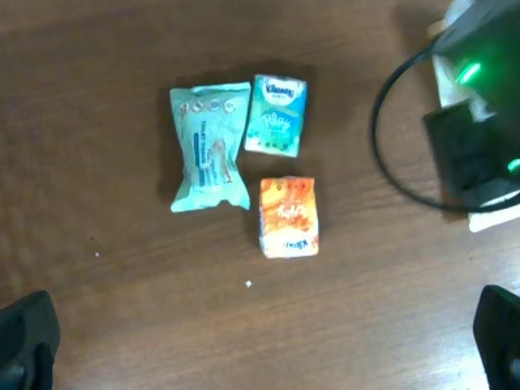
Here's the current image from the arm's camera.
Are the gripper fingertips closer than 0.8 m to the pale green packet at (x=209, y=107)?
yes

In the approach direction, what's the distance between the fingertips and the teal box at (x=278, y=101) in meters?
0.325 m

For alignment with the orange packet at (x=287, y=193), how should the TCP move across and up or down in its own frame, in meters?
right: 0.016 m, down: 0.134 m

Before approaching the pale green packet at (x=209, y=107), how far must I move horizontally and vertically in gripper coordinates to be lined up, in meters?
left: 0.057 m, down: 0.056 m

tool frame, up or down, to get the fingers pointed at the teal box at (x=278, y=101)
down

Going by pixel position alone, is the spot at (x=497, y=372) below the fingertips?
yes

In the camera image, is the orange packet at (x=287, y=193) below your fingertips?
no

